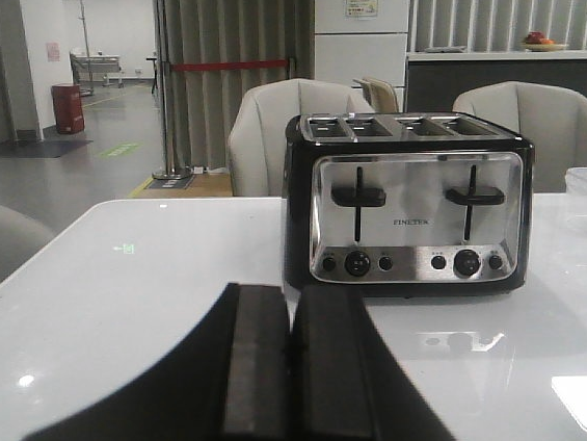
**Question:** Taking depth into account, what's the distance between the spot at pixel (315, 330) and the toaster at (410, 215) in cm? Return JSON.
**Answer:** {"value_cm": 44.6}

**Question:** Find the depth of the toaster at (410, 215). Use cm. Return JSON.
**Answer:** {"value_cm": 52.7}

**Question:** Judging by depth only, is the spot at pixel (373, 255) nearer to the viewer than the spot at pixel (540, 438)? Return JSON.
**Answer:** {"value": false}

**Question:** What's the spatial distance between the spot at pixel (373, 255) and the spot at pixel (540, 438) in cm? Return JSON.
**Answer:** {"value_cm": 22.4}

**Question:** depth check: the spot at pixel (379, 164) vs the spot at pixel (315, 330), which is farther
Return JSON.
**Answer:** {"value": "spot at pixel (379, 164)"}

